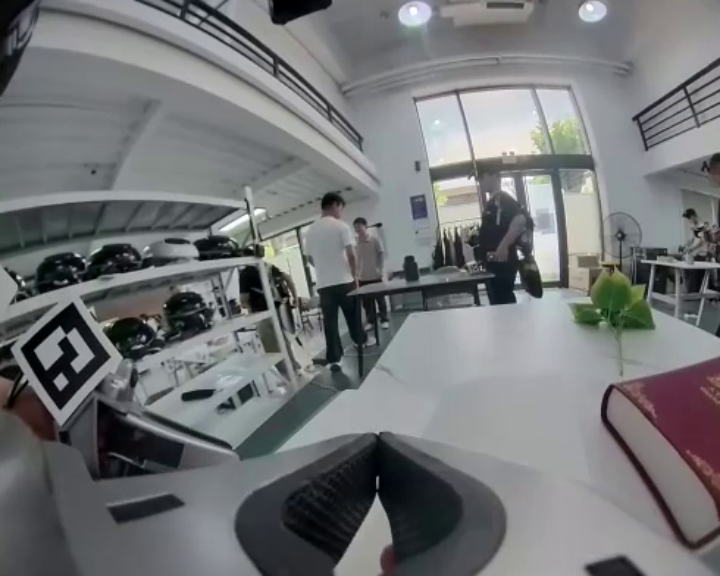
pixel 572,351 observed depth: 26.3 centimetres
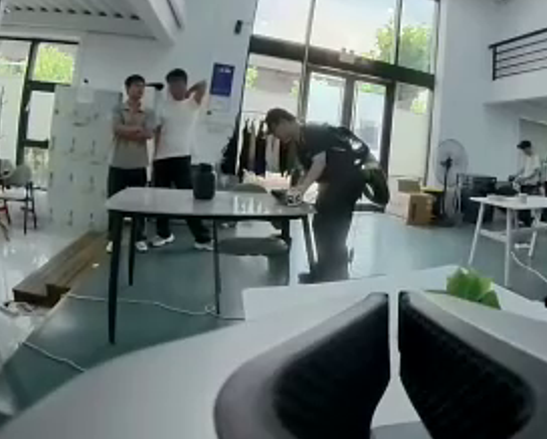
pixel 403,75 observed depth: 480.0 centimetres
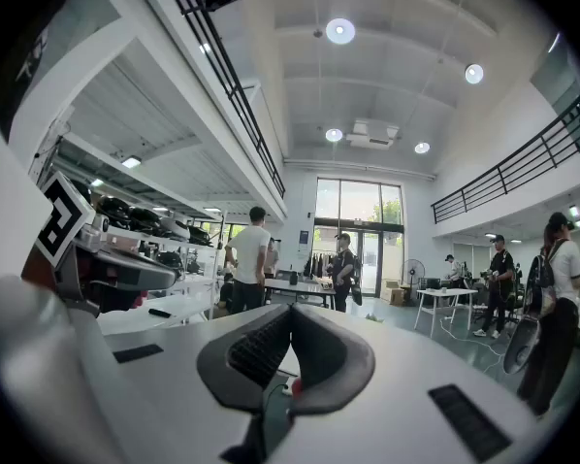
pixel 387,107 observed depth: 321.3 centimetres
